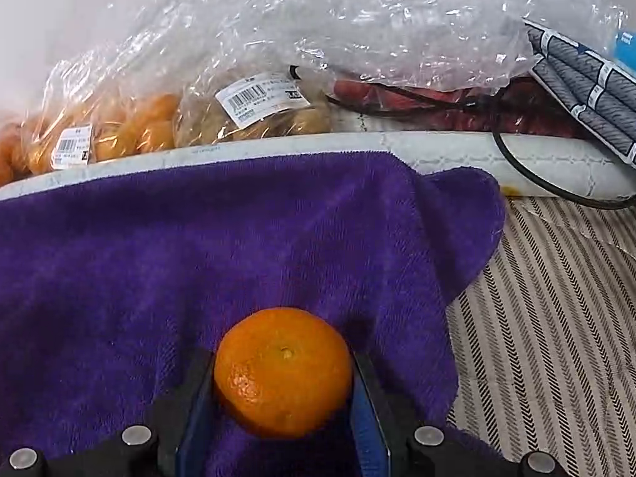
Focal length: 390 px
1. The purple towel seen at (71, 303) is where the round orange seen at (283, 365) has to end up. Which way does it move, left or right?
left
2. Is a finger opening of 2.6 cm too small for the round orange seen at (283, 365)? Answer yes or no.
Yes.
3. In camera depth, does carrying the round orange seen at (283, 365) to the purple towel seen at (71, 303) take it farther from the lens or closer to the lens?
farther
